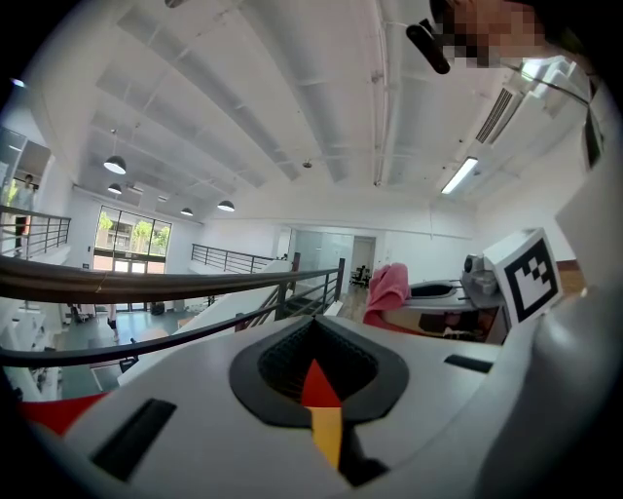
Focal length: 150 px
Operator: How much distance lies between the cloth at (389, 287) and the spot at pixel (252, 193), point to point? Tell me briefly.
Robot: The Euclidean distance from the cloth at (389, 287) to the spot at pixel (252, 193) measures 18.8 feet.
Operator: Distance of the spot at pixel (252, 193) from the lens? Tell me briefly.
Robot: In this image, the depth of the spot at pixel (252, 193) is roughly 16.5 feet.
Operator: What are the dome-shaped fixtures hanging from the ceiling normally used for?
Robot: Lighting the room
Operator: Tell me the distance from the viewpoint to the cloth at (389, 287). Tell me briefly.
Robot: The range from the camera to the cloth at (389, 287) is 0.4 feet.
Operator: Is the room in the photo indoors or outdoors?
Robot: Indoors
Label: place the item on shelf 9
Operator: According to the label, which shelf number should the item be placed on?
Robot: Shelf 9
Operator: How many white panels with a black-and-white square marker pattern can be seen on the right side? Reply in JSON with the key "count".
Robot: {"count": 1}
